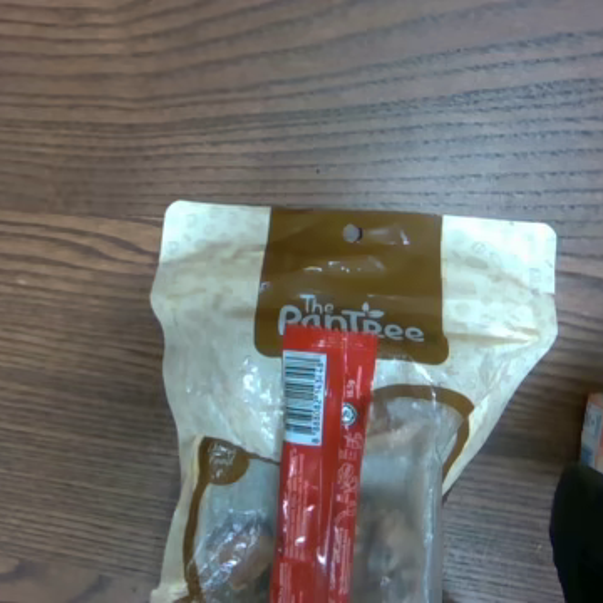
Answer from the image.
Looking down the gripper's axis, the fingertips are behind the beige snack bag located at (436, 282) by 12 cm.
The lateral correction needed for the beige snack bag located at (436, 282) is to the right.
